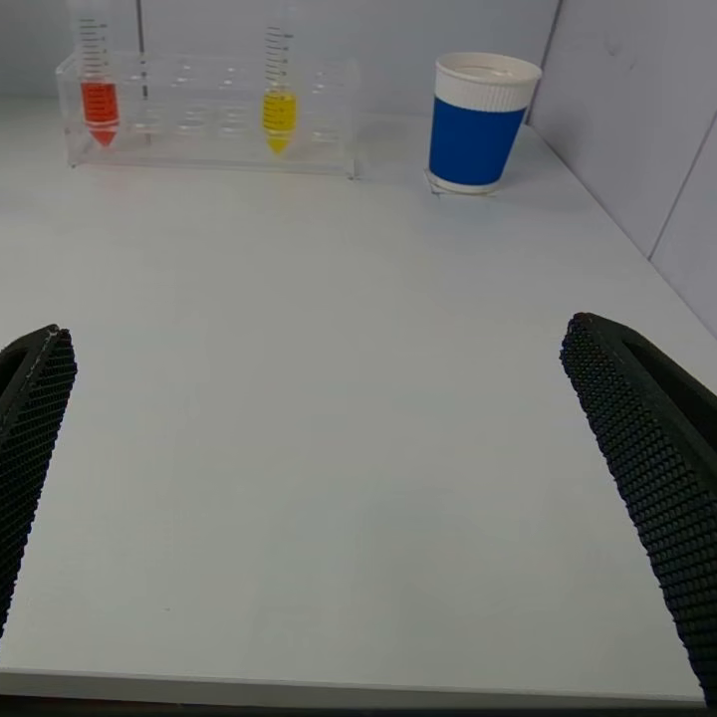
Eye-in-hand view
- width check, the cup at (487, 81) vs 100 mm: is it wider
- no
